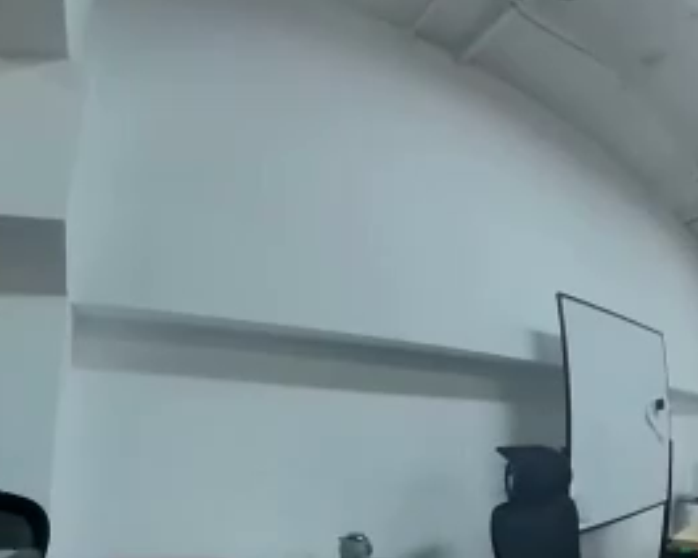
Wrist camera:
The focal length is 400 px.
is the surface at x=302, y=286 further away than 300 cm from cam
no
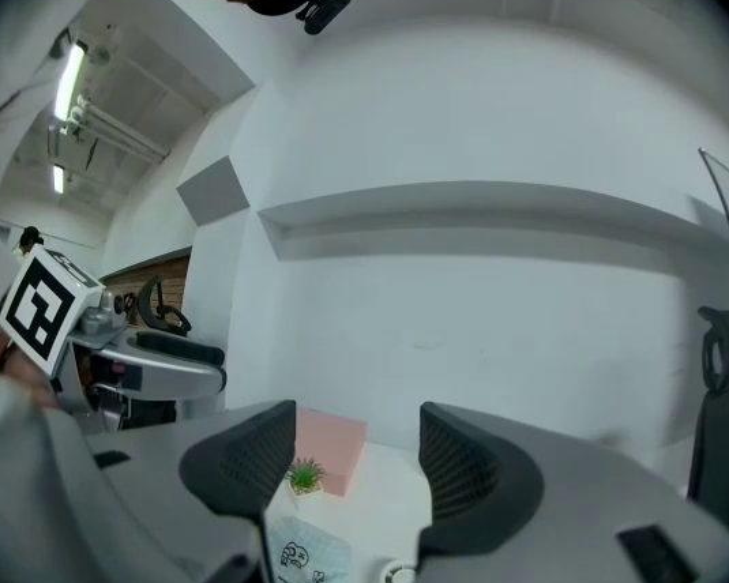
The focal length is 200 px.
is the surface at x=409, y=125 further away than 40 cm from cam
yes
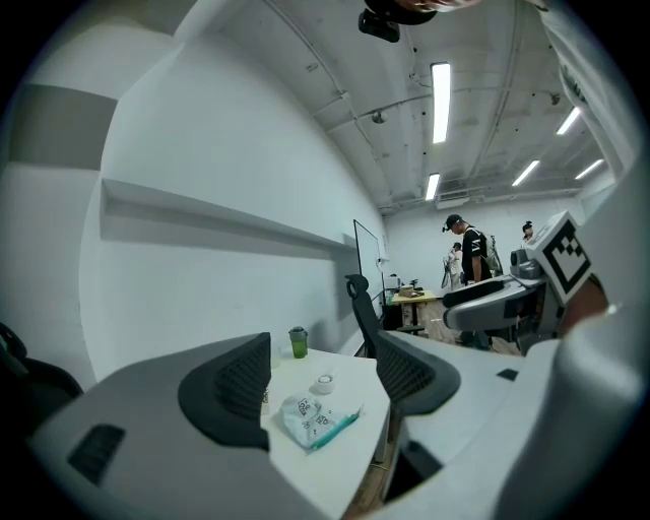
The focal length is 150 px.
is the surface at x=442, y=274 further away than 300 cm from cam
yes
